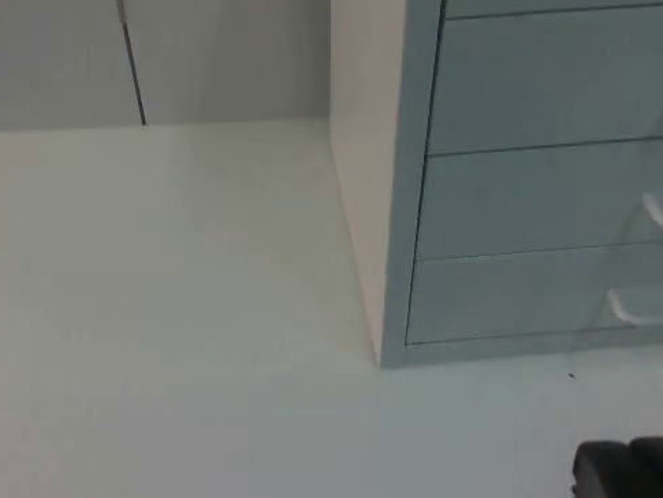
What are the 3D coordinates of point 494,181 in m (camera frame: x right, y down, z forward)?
(0.085, -0.035, 0.446)

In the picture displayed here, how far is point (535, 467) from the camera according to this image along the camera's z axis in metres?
0.50

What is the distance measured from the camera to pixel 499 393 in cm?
53.7

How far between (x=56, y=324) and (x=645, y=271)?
15.08 inches

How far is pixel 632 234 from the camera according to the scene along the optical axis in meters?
0.49

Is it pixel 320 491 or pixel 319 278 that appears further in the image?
pixel 319 278

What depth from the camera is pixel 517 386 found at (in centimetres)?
54.1

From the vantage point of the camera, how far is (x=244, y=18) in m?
0.69

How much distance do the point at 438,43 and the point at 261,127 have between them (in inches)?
14.78

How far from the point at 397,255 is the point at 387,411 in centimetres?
10.9

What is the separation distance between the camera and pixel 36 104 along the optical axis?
0.73 metres

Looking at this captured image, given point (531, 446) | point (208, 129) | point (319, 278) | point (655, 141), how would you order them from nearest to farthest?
point (655, 141), point (531, 446), point (319, 278), point (208, 129)

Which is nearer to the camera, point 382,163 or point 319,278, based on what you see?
point 382,163

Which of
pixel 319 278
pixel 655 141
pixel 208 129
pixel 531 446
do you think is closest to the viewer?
pixel 655 141

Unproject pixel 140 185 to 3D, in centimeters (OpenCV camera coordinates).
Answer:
(-15.7, -5.2, 68.3)

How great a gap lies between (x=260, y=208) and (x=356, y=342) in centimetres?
15.7

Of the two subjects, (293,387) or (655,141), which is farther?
(293,387)

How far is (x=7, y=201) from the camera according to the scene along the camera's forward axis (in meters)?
0.67

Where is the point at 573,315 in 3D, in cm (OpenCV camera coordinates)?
(15.2, 4.2, 53.6)

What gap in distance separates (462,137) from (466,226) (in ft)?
0.21

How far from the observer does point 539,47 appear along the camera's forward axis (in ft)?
1.28

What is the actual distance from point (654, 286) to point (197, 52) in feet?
1.34

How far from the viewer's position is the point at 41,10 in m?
0.67
